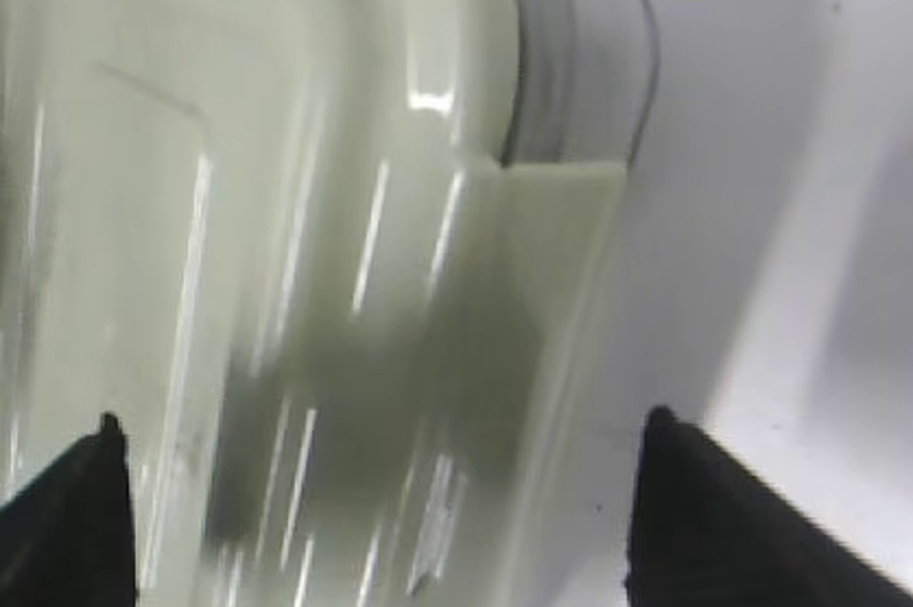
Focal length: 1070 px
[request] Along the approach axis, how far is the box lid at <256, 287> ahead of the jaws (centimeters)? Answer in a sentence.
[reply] The gripper's remaining advance to be level with the box lid at <256, 287> is 1.1 centimetres.
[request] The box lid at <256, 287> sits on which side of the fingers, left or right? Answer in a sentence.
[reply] Relative to the end effector, the box lid at <256, 287> falls on the left.
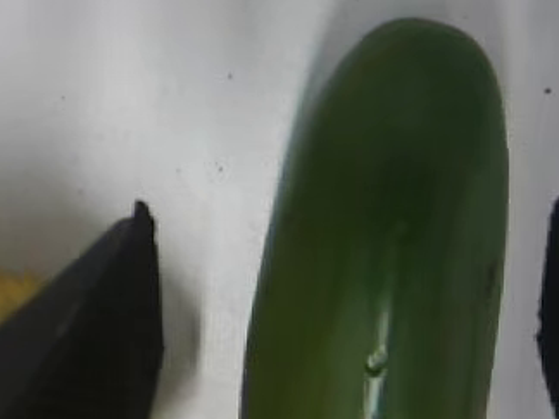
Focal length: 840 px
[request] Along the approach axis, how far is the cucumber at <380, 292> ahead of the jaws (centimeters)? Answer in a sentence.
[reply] The gripper's remaining advance to be level with the cucumber at <380, 292> is 1.0 centimetres.
